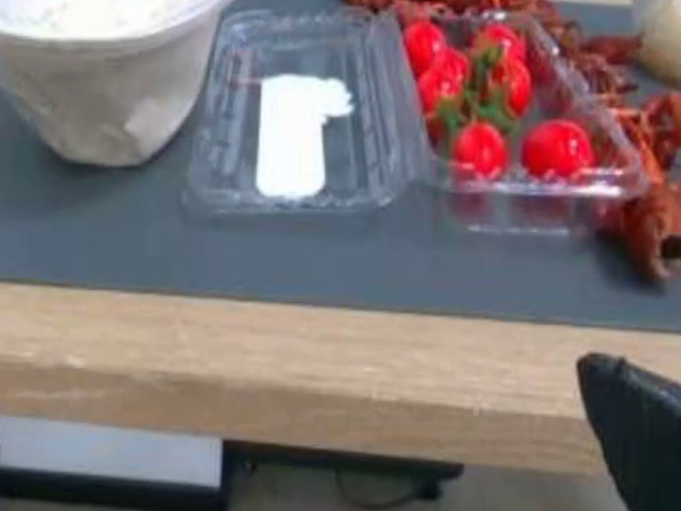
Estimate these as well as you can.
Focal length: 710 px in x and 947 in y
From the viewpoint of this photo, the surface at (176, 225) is 33.6 cm away.
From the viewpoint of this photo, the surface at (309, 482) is 133.7 cm away.
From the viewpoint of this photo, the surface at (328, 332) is 29.7 cm away.
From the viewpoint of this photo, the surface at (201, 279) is 31.0 cm away.
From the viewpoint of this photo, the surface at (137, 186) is 35.3 cm away.
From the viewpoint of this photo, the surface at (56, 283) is 29.4 cm away.
